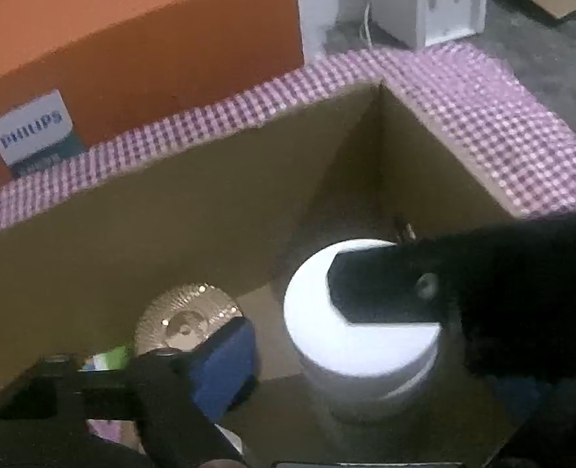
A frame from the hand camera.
**please estimate depth for point <3, 152>
Roughly is fine. Don't use digits.**
four hundred eighty-eight millimetres

**Find out if the gold-patterned round lid near <186, 316> is farther than 600 millimetres from the camera
True or false?**
false

**How much distance separates the camera from point <33, 405>? Roughly is fine. Don't use digits.**
eighty-four millimetres

